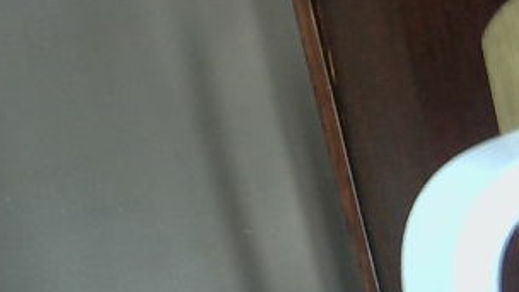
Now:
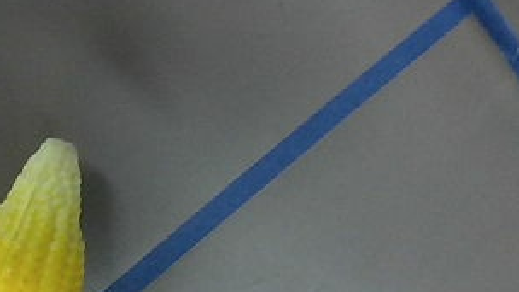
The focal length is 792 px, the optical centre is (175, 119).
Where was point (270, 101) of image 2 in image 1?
out of view
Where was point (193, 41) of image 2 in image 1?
out of view
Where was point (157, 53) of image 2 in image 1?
out of view
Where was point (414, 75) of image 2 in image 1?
out of view
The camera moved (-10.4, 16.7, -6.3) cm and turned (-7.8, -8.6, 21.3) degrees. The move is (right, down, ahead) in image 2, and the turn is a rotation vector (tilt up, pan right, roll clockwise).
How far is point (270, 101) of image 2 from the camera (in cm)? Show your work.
In image 1: out of view, so can't triangulate
Depth by eye ~ 31.7 cm
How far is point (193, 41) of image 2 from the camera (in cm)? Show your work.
In image 1: out of view, so can't triangulate
Depth by eye ~ 30.9 cm
